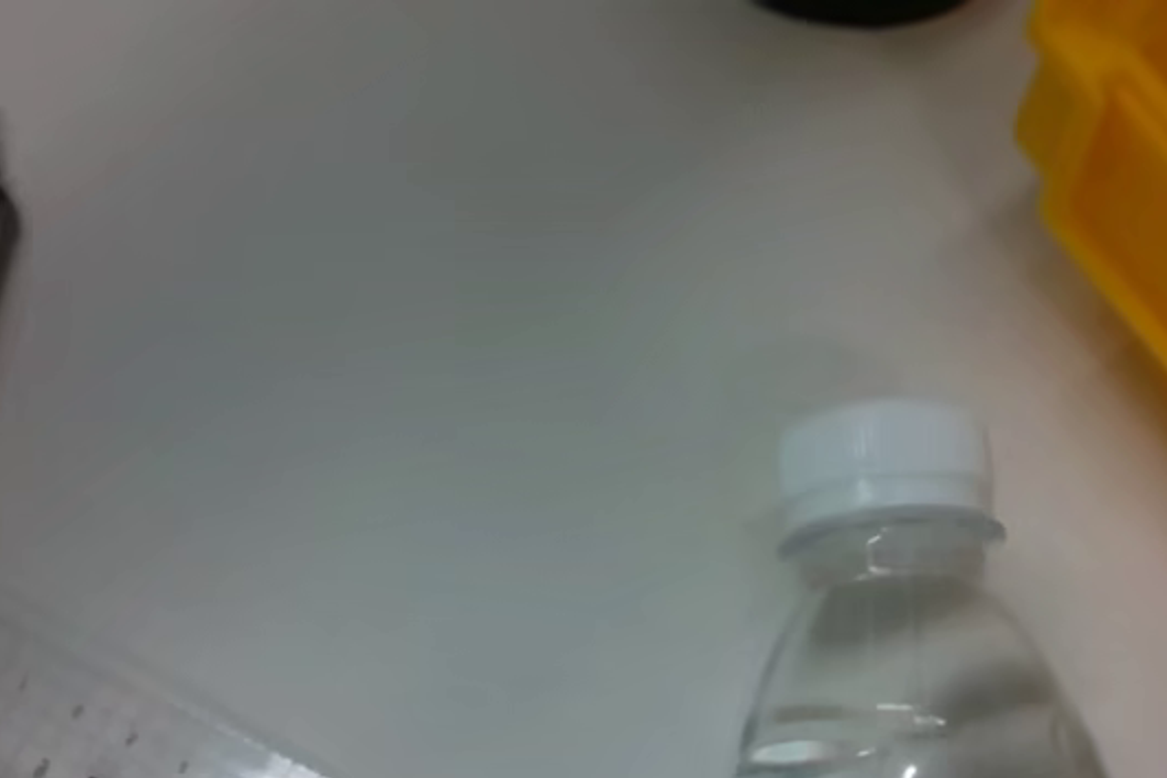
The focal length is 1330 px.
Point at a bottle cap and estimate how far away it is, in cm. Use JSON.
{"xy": [895, 456], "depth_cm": 19.1}
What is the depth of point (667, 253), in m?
0.249
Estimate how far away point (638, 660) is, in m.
0.228
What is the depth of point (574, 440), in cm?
23.9
